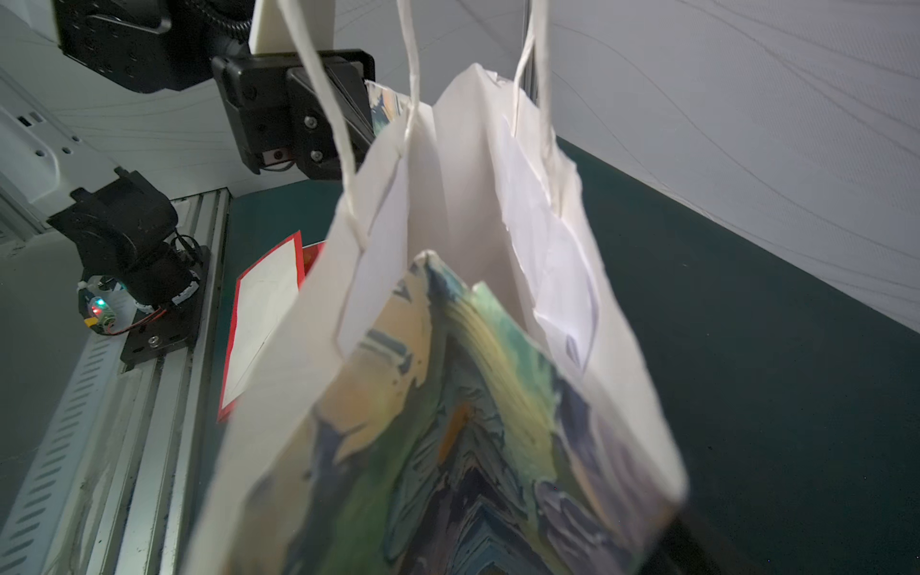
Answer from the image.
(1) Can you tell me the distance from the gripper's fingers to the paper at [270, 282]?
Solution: I estimate 38.5cm.
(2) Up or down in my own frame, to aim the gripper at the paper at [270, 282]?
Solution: It's down.
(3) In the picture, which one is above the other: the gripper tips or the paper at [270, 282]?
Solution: In the picture, the paper at [270, 282] is above the gripper tips.
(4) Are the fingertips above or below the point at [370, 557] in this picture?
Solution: The fingertips appear above the point at [370, 557] in the picture.
